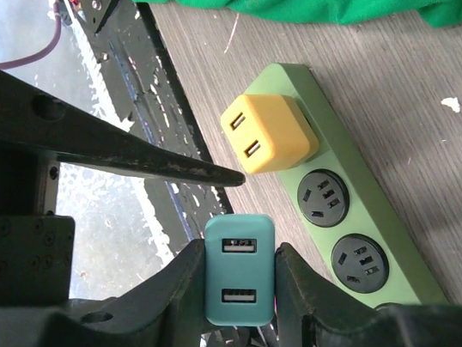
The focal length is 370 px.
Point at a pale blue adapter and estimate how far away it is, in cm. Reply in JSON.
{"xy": [240, 233], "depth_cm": 13.3}
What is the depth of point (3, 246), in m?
0.13
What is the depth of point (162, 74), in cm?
36.2
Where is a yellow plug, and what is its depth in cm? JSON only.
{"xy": [273, 139], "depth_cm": 19.1}
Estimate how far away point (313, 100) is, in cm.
23.4
